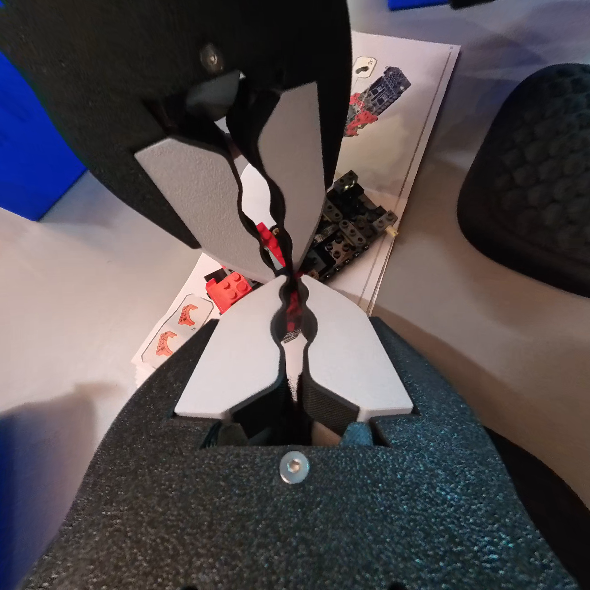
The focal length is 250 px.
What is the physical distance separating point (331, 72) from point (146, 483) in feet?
0.406

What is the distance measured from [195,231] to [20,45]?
2.30 inches

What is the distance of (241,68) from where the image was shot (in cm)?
7.1

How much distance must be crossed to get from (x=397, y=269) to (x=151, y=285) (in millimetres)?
180

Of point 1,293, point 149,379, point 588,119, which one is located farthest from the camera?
point 1,293

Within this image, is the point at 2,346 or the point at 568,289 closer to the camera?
the point at 568,289

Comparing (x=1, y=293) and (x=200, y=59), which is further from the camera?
(x=1, y=293)

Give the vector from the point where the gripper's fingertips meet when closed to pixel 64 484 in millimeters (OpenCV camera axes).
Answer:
(-139, 123, 5)

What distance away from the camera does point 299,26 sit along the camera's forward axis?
71 mm

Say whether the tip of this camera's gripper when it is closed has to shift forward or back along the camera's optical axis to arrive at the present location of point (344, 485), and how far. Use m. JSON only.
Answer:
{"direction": "back", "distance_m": 0.097}

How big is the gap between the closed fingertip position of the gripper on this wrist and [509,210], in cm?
14.4

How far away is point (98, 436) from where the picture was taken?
156mm

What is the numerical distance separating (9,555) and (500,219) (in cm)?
35.2

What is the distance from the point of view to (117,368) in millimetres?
169

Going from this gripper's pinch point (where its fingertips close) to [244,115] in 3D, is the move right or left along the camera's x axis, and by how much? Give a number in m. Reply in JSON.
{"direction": "left", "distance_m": 0.019}

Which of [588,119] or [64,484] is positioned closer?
[64,484]

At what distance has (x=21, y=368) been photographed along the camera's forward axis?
176 millimetres

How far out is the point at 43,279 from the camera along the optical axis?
19.7cm

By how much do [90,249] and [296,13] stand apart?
21.8 cm

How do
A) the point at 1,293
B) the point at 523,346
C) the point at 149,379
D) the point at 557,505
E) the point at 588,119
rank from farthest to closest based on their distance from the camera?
the point at 1,293 → the point at 588,119 → the point at 523,346 → the point at 557,505 → the point at 149,379

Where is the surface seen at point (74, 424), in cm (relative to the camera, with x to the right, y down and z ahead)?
(-14.2, 8.4, 16.0)

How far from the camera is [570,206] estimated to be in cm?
15.3

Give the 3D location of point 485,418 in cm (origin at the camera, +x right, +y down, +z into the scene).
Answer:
(10.7, 6.9, 13.9)

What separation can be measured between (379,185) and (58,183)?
272 mm

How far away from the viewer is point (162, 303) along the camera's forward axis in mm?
182

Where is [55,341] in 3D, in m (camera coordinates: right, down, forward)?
(-0.174, 0.034, 0.180)

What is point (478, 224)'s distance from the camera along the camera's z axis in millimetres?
164
